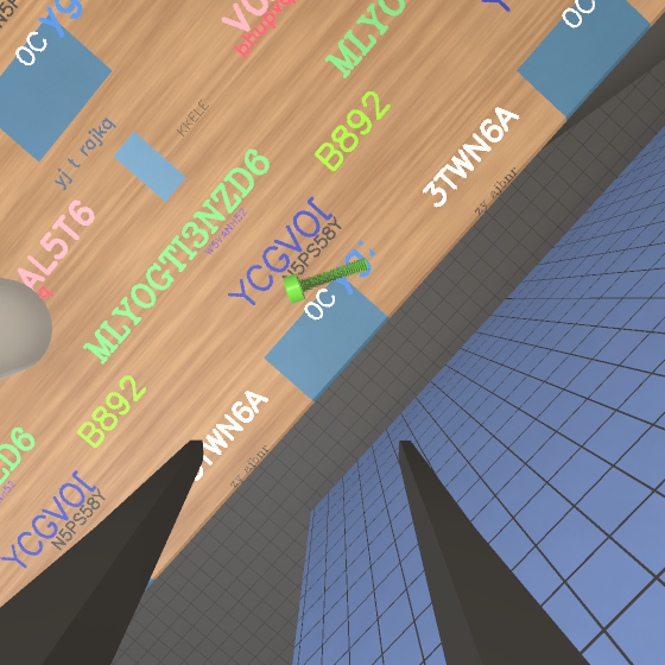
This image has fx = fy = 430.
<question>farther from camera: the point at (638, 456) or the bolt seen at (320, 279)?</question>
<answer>The point at (638, 456) is the farther one.</answer>
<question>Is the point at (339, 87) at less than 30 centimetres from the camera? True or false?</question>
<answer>True.</answer>
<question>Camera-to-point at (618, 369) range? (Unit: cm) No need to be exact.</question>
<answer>Approximately 42 centimetres.</answer>
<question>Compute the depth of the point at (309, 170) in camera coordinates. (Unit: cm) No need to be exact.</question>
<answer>About 24 centimetres.</answer>
